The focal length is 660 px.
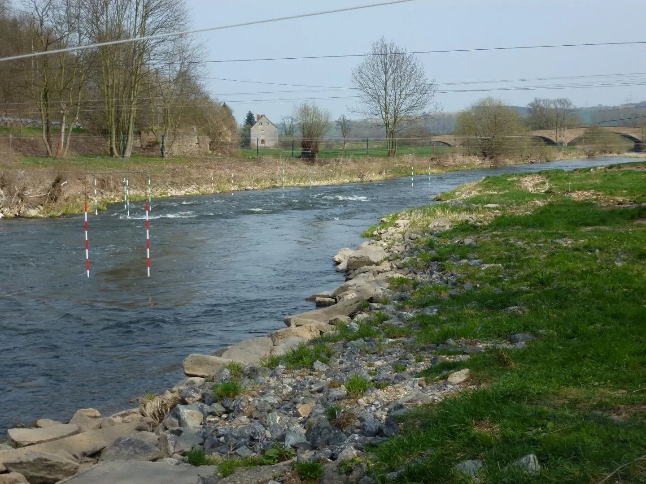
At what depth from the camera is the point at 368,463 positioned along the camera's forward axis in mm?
4434

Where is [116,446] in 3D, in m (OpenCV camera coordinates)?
(-1.76, 1.74, 5.62)

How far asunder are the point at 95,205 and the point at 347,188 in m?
16.0

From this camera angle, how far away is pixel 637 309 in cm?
738

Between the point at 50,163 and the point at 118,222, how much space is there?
1156cm

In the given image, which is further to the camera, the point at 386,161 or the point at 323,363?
the point at 386,161

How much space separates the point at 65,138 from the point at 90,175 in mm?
11814

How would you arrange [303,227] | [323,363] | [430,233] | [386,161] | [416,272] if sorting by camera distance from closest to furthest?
[323,363]
[416,272]
[430,233]
[303,227]
[386,161]

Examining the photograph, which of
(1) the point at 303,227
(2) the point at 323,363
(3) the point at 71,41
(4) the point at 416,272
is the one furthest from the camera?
(3) the point at 71,41

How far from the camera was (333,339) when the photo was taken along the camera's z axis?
860cm

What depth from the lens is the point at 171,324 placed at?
11.3 metres

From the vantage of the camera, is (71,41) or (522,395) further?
(71,41)

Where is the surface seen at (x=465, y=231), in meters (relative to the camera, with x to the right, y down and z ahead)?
(3.50, -0.25, 16.19)

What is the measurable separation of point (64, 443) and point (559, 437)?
13.9ft

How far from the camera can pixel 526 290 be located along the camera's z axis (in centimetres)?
927

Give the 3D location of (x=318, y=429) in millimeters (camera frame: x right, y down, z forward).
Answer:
(-34, 1495, 5262)

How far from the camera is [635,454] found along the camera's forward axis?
3881mm

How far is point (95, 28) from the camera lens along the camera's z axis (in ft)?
128

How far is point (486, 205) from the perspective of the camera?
20.7 meters

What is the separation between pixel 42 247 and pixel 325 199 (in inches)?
666

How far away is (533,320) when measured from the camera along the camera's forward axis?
7578 mm

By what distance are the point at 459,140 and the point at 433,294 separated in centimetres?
5213
